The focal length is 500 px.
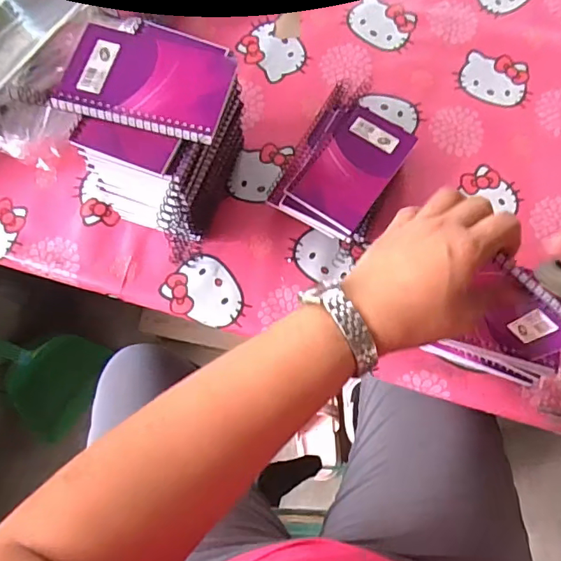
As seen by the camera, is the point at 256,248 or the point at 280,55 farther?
the point at 280,55

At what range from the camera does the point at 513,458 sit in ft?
3.66

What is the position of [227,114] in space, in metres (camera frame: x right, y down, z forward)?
(-0.049, -0.154, 0.460)

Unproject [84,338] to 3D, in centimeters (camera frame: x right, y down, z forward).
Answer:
(-49.5, 14.6, 125.2)

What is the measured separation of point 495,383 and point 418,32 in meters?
0.43

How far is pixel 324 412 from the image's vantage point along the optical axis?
1.11m

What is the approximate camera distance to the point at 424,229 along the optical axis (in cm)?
31.9

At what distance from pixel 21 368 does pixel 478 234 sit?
1100mm

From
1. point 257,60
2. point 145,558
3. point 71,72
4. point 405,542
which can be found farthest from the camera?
point 257,60

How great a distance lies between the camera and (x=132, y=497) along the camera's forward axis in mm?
234

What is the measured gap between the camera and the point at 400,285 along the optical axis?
0.978 ft

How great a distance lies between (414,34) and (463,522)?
55.4cm

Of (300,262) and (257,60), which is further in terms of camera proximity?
(257,60)

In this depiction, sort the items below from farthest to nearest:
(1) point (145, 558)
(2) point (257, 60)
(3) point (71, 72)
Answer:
(2) point (257, 60), (3) point (71, 72), (1) point (145, 558)

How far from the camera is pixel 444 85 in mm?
589

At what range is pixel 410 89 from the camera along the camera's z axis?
582 mm

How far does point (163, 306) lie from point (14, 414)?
82.8cm

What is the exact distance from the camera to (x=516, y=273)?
1.089 ft

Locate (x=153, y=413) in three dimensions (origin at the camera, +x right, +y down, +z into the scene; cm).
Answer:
(-7.0, 7.3, 27.3)

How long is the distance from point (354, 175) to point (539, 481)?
0.95 metres

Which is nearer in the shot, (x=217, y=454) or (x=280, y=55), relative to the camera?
(x=217, y=454)

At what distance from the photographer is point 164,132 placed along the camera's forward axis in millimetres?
388

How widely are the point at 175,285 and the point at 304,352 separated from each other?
0.26 metres
